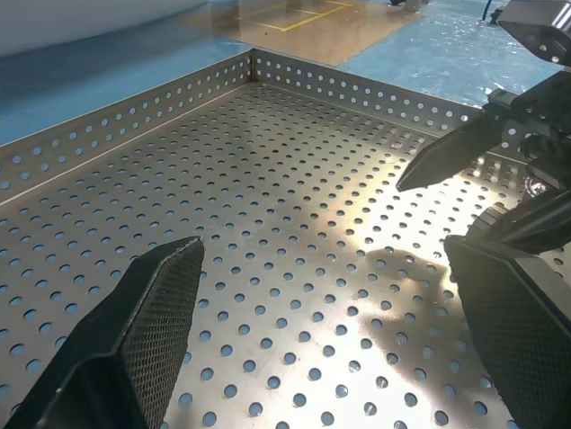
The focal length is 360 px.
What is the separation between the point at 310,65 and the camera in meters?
0.417

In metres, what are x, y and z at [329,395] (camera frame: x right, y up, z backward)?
(0.022, -0.090, -0.175)

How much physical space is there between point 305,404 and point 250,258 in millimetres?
100

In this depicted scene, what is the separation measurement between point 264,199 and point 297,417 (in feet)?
0.533

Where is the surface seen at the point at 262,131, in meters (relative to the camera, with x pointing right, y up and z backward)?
(-0.024, 0.085, -0.367)

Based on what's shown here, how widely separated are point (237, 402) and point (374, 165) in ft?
0.772

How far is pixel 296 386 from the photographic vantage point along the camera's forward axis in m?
0.178

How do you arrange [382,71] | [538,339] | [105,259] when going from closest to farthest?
[538,339], [105,259], [382,71]

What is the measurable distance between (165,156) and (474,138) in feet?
0.826

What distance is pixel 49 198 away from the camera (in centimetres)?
27.9

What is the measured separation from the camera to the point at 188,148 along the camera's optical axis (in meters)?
0.338

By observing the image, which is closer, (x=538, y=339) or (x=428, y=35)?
(x=538, y=339)

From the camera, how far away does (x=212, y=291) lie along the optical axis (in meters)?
0.219

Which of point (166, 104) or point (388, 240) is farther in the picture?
point (166, 104)

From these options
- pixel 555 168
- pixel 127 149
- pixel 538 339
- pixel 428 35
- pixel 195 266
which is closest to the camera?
pixel 538 339

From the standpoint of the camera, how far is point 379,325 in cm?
20.7

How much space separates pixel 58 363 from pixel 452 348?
196 mm

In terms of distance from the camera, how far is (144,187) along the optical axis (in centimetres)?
29.2

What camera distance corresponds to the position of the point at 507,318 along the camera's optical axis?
2.99 inches

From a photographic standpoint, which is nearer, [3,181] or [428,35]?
[3,181]

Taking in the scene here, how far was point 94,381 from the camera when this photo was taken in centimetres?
5.8

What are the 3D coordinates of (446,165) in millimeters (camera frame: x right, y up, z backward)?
(107, 32, -235)

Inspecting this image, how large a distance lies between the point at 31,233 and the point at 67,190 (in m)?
0.049
